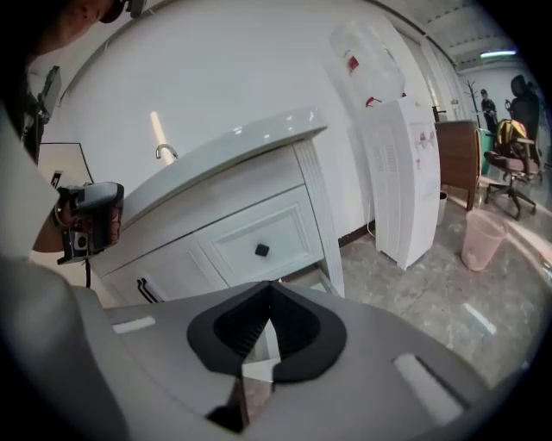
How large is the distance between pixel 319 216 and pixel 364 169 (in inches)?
29.73

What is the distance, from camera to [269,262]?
0.339 meters

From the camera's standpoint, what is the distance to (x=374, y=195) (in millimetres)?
644

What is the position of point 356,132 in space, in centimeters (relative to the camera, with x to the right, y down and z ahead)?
(55.5, -56.0, 67.8)

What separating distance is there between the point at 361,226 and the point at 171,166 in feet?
3.758

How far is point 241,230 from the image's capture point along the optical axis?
11.72 inches

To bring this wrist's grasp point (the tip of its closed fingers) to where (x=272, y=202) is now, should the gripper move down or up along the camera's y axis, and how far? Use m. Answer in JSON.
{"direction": "up", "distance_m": 0.085}

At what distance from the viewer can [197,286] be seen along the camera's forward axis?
12.80 inches

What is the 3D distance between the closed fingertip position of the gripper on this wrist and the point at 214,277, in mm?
290

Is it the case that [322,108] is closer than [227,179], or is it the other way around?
[227,179]

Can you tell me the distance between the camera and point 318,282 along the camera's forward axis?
0.404 m

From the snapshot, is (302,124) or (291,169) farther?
(291,169)

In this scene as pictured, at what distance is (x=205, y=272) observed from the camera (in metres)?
0.315

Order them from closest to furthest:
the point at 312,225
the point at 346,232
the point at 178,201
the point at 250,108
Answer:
the point at 178,201, the point at 312,225, the point at 250,108, the point at 346,232

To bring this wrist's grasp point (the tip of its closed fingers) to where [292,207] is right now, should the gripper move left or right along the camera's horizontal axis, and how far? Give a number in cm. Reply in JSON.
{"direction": "right", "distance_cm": 5.4}

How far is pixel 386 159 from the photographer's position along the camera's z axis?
47.1 cm

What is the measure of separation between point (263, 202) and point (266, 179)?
0.168 ft

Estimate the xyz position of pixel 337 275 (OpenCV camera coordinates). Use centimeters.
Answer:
(22.3, 19.8, 39.4)

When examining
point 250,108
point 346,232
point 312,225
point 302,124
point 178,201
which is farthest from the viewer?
point 346,232

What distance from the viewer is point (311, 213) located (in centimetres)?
31.0

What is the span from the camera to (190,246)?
0.287 metres

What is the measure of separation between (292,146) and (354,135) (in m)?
0.749

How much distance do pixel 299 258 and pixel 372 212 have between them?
893mm

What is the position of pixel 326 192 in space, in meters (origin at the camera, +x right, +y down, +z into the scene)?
(0.132, -0.060, 0.302)

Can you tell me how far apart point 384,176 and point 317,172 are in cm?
53.7

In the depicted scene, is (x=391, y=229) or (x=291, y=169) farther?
(x=391, y=229)

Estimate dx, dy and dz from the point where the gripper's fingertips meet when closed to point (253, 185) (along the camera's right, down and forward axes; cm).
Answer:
(-3.4, -12.0, 16.5)
